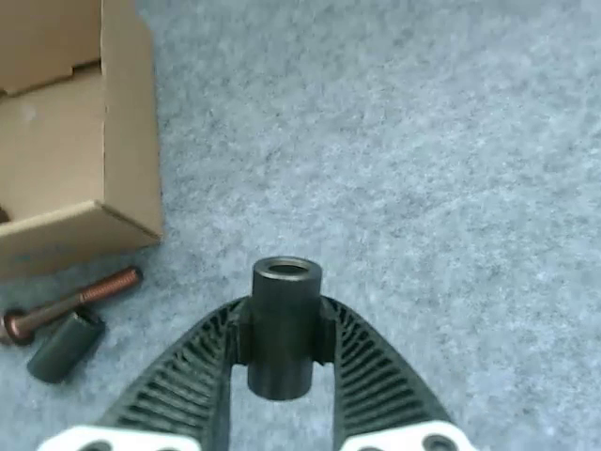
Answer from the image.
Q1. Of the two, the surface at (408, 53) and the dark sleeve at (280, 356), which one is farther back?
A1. When the surface at (408, 53) and the dark sleeve at (280, 356) are compared by camera distance, the farther is the surface at (408, 53).

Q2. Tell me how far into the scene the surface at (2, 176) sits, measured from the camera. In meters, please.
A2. From where the picture was taken, the surface at (2, 176) is about 0.259 meters away.

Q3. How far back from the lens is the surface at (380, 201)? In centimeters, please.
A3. Along the camera's viewing axis, the surface at (380, 201) is 20.9 centimeters out.

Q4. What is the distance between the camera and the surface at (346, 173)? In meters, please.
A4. The camera is separated from the surface at (346, 173) by 0.217 meters.

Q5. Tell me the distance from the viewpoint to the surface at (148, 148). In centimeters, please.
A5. The estimated depth of the surface at (148, 148) from the camera is 23.3 centimeters.

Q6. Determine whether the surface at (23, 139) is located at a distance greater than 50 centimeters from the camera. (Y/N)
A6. N.

